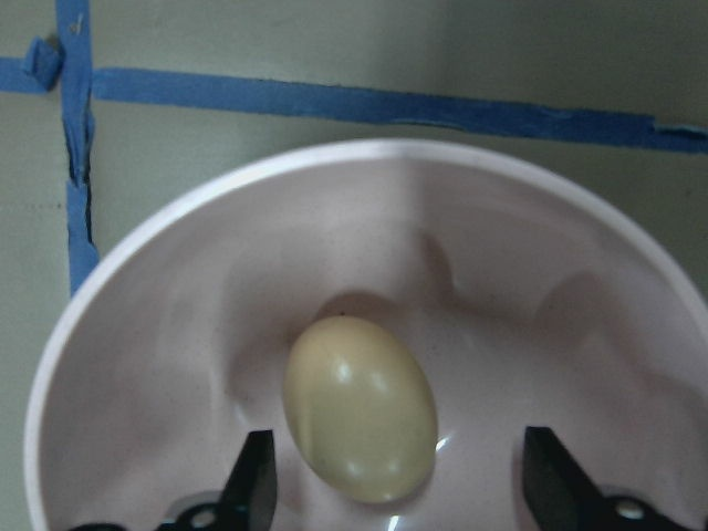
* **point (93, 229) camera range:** 16.3 cm
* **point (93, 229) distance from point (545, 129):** 14.5 cm
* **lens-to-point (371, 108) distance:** 15.4 cm
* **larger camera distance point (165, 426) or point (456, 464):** Point (456, 464)
